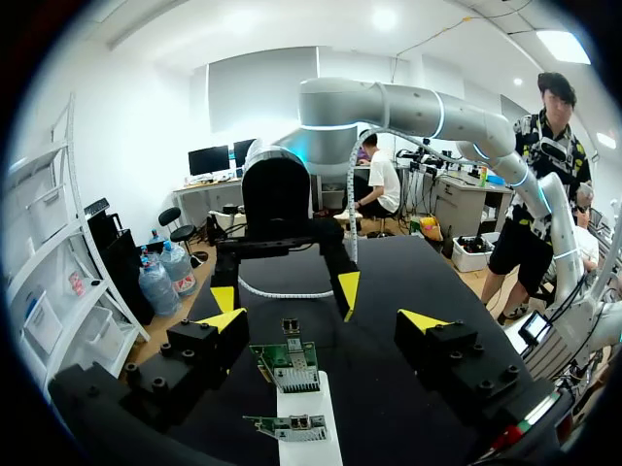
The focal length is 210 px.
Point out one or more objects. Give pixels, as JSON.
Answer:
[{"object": "module", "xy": [289, 329]}]

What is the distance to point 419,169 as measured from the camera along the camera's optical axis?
206.2 centimetres

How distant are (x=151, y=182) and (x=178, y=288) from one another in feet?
4.151

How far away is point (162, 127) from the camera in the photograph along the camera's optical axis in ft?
5.457

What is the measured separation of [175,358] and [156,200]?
2.522m

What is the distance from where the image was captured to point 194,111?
2178mm

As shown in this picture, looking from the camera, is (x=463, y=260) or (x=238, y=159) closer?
(x=463, y=260)

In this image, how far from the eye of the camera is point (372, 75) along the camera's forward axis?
2178 mm

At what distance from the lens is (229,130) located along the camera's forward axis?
2.415m

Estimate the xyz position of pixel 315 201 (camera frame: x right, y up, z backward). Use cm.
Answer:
(-6.8, 44.5, -250.5)

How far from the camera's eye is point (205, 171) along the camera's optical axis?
237.1 centimetres

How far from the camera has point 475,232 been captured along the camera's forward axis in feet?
5.441

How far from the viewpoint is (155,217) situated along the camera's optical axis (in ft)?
5.622

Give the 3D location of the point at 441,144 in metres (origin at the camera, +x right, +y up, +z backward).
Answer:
(1.847, 1.428, -2.498)

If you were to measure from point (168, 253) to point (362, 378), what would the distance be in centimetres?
168.7

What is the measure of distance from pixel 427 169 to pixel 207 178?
106.83 inches

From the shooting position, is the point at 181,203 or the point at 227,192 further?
the point at 227,192
